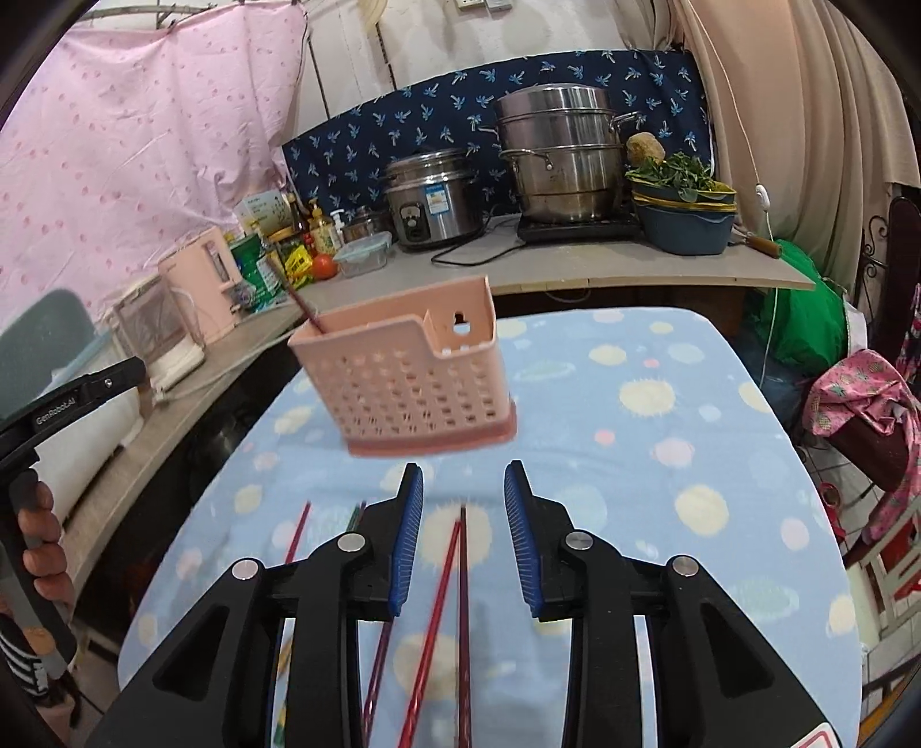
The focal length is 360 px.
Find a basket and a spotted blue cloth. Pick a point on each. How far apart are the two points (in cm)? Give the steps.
Basket: pixel (407, 372), depth ≈ 29.8 cm
Spotted blue cloth: pixel (644, 424), depth ≈ 30.9 cm
Gap in the image plane ≈ 22.5 cm
Depth gap = 30.9 - 29.8 = 1.1 cm
Total distance = √(gap in the image plane² + depth gap²) = √(22.5² + 1.1²) = 22.5 cm
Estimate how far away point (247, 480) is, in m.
0.378
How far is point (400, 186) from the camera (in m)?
0.796
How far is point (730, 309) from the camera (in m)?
0.597
